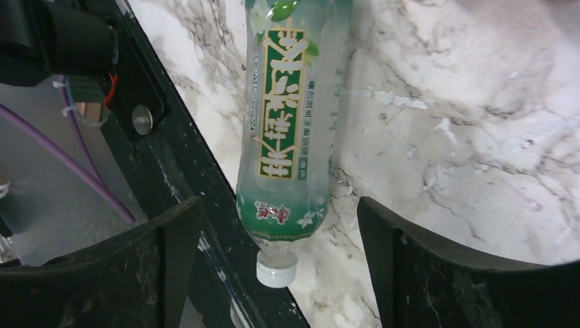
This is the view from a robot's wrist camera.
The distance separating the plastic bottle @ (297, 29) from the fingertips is 0.09 meters.
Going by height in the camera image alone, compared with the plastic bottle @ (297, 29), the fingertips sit lower.
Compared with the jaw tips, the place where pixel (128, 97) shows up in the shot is higher.
